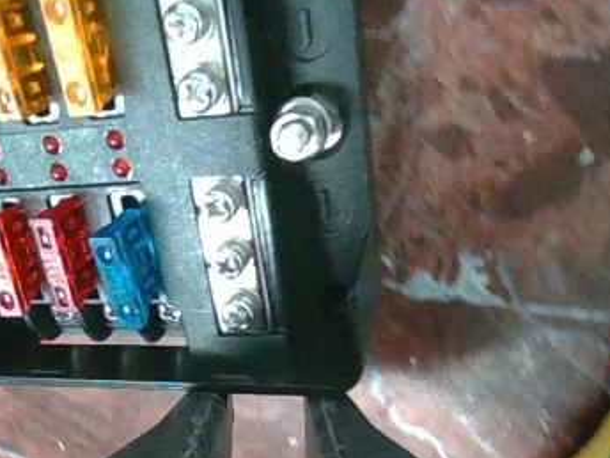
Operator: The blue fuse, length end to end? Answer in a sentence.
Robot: The span of the blue fuse along its longest direction is 0.8 in.
